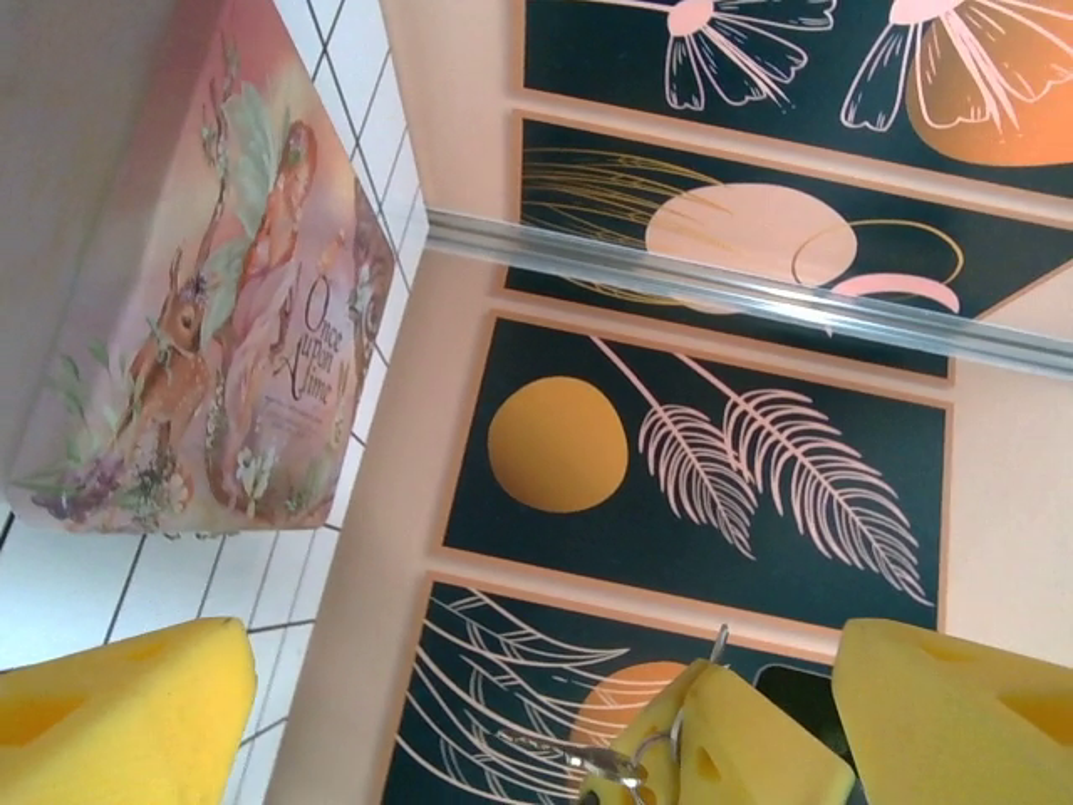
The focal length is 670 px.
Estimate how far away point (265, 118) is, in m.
0.228
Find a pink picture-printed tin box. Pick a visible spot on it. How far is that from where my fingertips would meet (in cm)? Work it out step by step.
Where the fingertips would meet: at (543, 647), depth ≈ 9.4 cm
Pink picture-printed tin box: at (195, 410), depth ≈ 22.6 cm
Ahead = object depth − fingertip depth = 22.6 − 9.4 = 13.2 cm
Right of the fingertips ≈ -11.7 cm
Down from the fingertips ≈ -3.3 cm
Total distance = √(ahead² + right² + down²) = √(13.2² + (-11.7)² + (-3.3)²) = 17.9 cm
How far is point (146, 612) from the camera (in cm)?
38.1
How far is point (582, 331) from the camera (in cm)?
88.9
